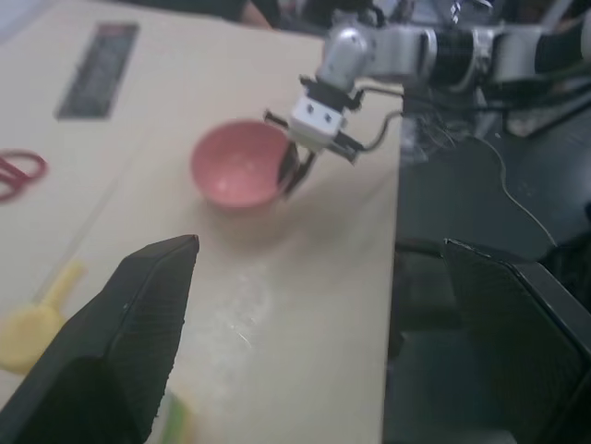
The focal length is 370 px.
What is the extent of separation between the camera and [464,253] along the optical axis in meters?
0.09

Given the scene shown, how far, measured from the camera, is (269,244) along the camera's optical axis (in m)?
0.43

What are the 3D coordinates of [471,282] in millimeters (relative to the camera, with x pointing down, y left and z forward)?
(14, -41, 84)

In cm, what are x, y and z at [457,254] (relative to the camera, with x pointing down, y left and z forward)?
(0.8, -4.1, 9.2)

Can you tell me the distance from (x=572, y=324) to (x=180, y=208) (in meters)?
0.43

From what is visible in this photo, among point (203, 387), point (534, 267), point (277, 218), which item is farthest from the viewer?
point (277, 218)

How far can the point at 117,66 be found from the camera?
23.85 inches

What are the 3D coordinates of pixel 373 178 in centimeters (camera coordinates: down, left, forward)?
(-6.0, -10.5, 49.2)

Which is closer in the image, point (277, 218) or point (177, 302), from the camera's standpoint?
point (177, 302)

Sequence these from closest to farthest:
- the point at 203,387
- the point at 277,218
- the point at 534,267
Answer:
the point at 534,267
the point at 203,387
the point at 277,218

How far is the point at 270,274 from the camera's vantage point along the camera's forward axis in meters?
0.41

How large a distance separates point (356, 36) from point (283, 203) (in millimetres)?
210

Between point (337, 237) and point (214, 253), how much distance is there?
145mm

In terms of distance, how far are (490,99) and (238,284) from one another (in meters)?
0.33

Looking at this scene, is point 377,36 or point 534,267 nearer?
point 534,267

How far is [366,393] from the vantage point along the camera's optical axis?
1.103ft

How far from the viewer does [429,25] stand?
14.90 inches

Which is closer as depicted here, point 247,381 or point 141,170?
point 247,381

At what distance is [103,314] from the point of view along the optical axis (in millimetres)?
61

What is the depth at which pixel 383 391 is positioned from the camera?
34.0 cm

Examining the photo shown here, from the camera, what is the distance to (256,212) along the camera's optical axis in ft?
1.43

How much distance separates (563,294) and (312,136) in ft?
1.00
